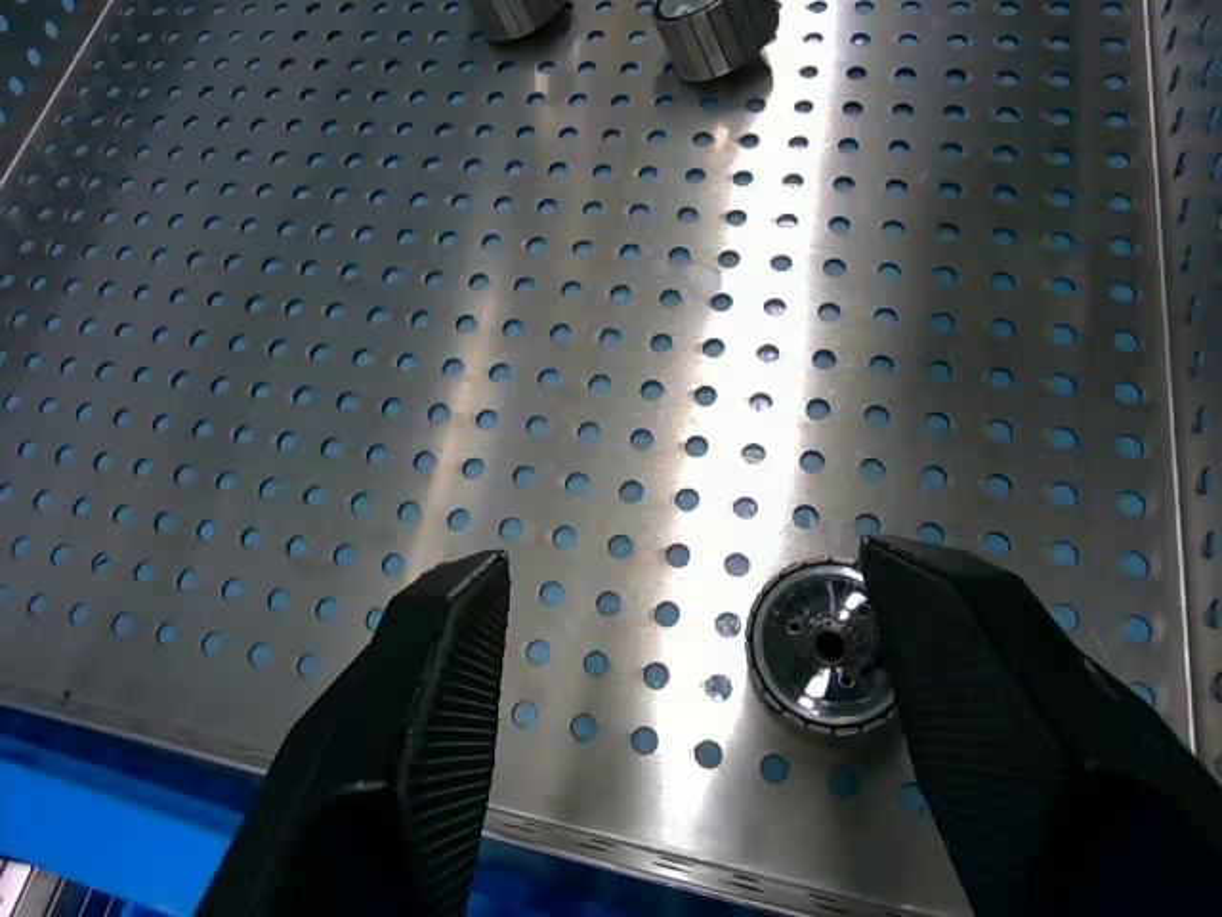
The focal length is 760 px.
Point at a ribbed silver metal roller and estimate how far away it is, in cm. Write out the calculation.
Pixel: (711, 39)
Edge pixels: (663, 41), (770, 41)
Size in pixels = 770 - 663 = 107 px
True size ≈ 3.5 cm
Depth = focal length · true size / size in pixels = 760 · 3.5 / 107 = 24.9 cm
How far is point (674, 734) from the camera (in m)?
0.186
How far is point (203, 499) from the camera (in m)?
0.237
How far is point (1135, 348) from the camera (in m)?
0.202
